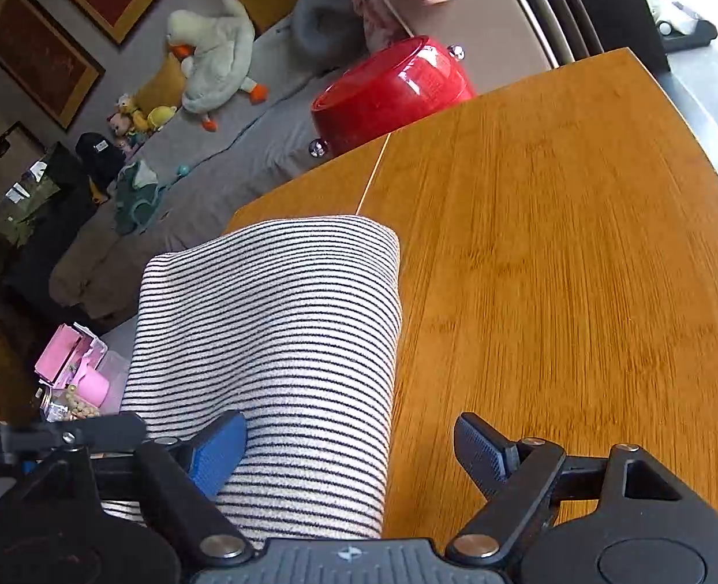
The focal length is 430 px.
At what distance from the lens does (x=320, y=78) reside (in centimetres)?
138.4

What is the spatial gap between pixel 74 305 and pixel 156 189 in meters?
0.902

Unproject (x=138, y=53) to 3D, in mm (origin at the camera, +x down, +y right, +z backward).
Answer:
(-1269, -1136, -1782)

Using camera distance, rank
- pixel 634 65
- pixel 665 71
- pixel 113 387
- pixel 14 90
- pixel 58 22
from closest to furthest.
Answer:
pixel 634 65, pixel 113 387, pixel 665 71, pixel 58 22, pixel 14 90

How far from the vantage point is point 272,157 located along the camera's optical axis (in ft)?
3.670

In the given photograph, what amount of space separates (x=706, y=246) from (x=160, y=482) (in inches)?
8.54

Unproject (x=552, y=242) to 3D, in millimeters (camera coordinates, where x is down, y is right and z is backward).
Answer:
(-27, 101, -208)

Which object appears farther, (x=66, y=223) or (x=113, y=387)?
(x=66, y=223)

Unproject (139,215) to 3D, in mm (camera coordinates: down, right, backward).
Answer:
(-357, -978, -1735)

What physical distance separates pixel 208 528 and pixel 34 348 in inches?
116.40

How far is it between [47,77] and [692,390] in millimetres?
3115

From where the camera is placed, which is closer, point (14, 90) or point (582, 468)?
point (582, 468)

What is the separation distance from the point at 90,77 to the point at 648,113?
8.883ft

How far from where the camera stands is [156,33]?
168.0 centimetres

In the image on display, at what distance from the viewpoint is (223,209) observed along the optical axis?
50.83 inches

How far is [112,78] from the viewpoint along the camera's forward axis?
6.300ft

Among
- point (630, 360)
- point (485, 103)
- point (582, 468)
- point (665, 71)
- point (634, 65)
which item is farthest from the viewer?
point (665, 71)

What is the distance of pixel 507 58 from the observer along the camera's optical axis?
0.736m

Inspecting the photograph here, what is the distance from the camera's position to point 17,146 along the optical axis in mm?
2299

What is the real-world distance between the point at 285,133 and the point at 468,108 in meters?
0.868

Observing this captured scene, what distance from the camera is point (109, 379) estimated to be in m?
0.894

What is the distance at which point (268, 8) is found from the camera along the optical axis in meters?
1.436

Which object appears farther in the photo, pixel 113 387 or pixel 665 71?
pixel 665 71
